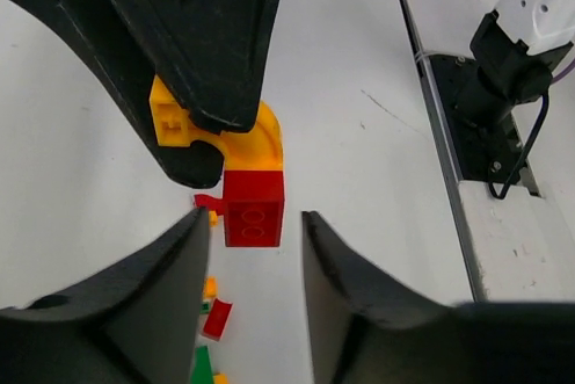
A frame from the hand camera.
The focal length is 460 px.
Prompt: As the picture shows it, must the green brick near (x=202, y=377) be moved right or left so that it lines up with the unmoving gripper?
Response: right

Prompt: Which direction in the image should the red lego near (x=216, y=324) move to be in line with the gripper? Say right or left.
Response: right

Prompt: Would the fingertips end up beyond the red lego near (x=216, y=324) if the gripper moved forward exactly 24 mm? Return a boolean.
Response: false

